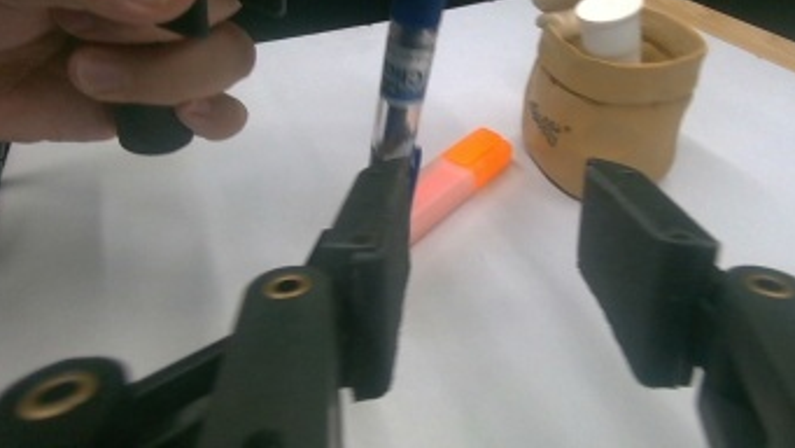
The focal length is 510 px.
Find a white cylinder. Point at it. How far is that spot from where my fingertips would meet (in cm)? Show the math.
Where the fingertips would meet: pixel (480, 197), depth ≈ 11.2 cm
White cylinder: pixel (609, 22), depth ≈ 20.1 cm
Ahead = object depth - fingertip depth = 20.1 - 11.2 = 8.9 cm
Right of the fingertips ≈ 5.8 cm
Down from the fingertips ≈ -6.4 cm
Distance = sqrt(ahead^2 + right^2 + down^2) = sqrt(8.9^2 + 5.8^2 + (-6.4)^2) = 12.4 cm
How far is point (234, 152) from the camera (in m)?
0.293
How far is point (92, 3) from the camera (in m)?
0.116
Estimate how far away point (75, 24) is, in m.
0.143
